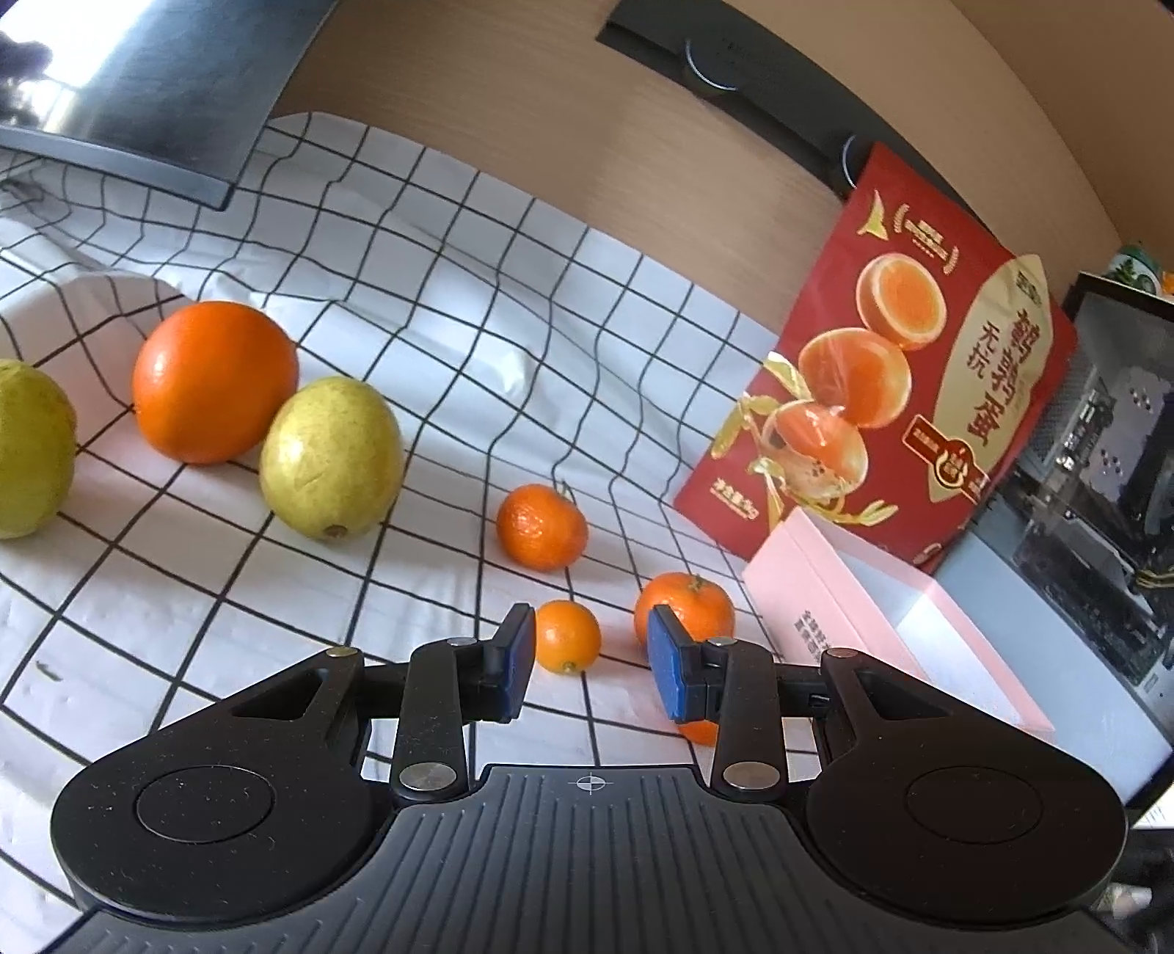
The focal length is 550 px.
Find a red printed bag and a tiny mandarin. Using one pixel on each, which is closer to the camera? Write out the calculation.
Red printed bag: at (881, 390), depth ≈ 36.7 cm
Tiny mandarin: at (567, 637), depth ≈ 20.7 cm
Depths: 20.7 < 36.7
Answer: tiny mandarin
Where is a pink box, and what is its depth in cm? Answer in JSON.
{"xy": [881, 617], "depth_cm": 26.2}
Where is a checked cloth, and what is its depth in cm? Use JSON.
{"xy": [441, 294], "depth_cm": 34.2}
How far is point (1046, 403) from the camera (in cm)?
38.3
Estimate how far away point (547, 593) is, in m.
0.262
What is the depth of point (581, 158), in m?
0.369
